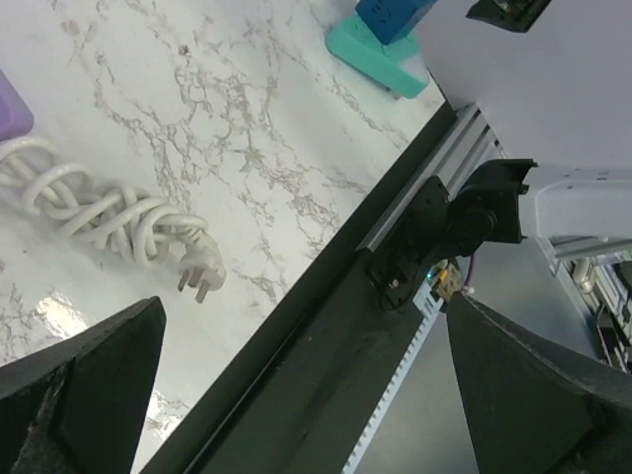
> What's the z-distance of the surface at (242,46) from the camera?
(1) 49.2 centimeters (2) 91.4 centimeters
(1)
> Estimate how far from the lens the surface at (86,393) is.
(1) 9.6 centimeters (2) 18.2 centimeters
(1)
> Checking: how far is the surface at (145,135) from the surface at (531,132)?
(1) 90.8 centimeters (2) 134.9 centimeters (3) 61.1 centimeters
(3)
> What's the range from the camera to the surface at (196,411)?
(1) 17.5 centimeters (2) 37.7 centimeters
(2)
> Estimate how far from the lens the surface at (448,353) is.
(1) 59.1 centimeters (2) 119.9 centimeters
(1)
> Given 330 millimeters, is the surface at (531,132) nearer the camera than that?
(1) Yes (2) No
(2)
